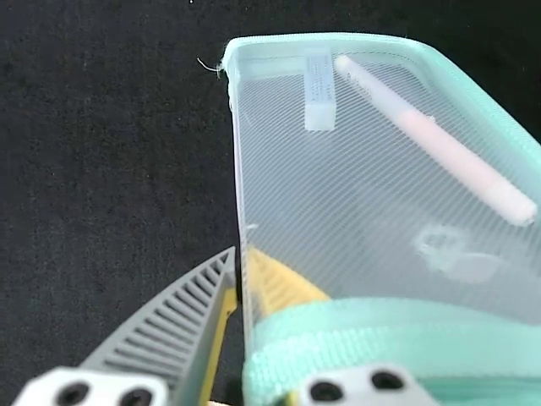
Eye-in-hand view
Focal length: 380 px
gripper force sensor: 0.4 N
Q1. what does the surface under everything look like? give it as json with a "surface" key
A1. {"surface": "plain black"}

Q2. Could you estimate how much farther the spot at (x=99, y=112) is from the camera than the spot at (x=403, y=157)? (in centimeters)
A2. 5.1 centimetres

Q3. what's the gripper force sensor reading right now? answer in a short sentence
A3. the gripper force sensor reads 0.4 N.

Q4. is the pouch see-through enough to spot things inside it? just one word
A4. yes

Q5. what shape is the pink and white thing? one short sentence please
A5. it's long, thin and rounded like a pen.

Q6. Where along the depth axis is the spot at (x=13, y=384), counting from the camera? (in centimeters)
A6. 28.0 centimetres

